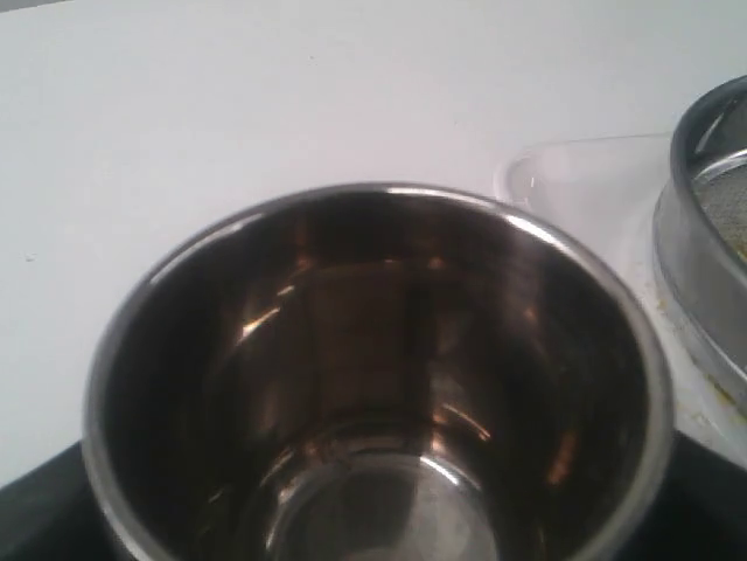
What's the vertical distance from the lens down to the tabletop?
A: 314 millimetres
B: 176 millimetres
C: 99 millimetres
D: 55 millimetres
B
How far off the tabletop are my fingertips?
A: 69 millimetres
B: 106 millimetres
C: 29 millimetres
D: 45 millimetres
A
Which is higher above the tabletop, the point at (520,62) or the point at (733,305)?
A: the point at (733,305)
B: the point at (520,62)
A
